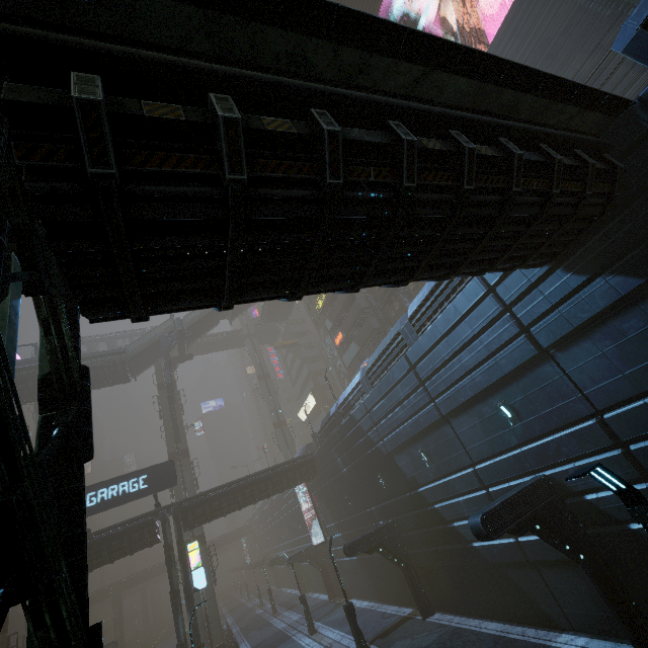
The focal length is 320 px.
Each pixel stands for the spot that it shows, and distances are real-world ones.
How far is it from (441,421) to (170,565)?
2327 centimetres

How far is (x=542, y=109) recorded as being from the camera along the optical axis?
732 cm

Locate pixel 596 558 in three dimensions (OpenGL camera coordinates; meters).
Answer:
(8.49, -7.29, -10.08)

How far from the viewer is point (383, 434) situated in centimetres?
2008

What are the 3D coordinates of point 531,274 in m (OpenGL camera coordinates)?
(6.87, 1.63, -10.76)

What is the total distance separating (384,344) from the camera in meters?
19.7

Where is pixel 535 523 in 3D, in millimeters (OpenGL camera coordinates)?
(6750, -6394, -10359)

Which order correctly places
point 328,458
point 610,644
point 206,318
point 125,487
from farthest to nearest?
point 206,318 → point 328,458 → point 125,487 → point 610,644

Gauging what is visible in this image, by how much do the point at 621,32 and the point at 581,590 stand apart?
677 inches

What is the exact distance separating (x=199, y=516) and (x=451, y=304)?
2583cm

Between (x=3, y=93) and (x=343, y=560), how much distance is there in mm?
35026

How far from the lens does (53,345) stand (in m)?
4.61

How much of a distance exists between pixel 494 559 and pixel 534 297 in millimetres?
11491

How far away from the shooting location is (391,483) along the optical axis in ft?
67.3

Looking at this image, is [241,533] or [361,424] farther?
[241,533]

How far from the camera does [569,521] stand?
1051cm

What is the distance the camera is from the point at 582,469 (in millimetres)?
5500

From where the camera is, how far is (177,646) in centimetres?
2183

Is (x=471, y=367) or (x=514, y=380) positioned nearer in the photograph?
(x=514, y=380)

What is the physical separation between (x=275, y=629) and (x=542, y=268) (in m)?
38.8

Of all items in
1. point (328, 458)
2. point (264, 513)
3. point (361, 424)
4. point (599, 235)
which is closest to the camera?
point (599, 235)

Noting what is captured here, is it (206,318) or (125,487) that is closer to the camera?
(125,487)

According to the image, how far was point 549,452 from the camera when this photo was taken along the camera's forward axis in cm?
1115
